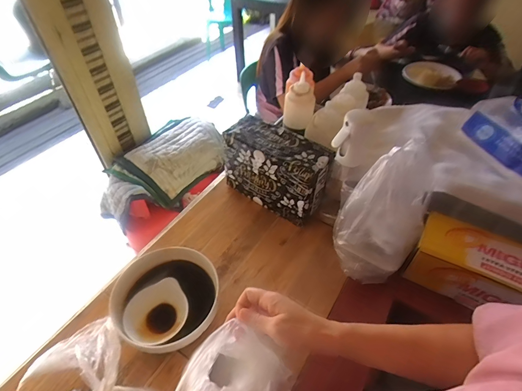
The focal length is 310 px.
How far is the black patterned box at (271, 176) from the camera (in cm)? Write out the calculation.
Endpoints: (222, 135), (324, 190)
Actual size ≈ 27.9 cm
Size in pixels = √((324 - 222)² + (190 - 135)²) = 116 px
Depth = focal length · actual size / size in pixels = 310 · 27.9 / 116 = 74.6 cm
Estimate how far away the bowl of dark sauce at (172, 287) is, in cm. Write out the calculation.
Endpoints: (108, 301), (217, 301)
Actual size ≈ 19.8 cm
Size in pixels = 217 - 108 = 109 px
Depth = focal length · actual size / size in pixels = 310 · 19.8 / 109 = 56.3 cm
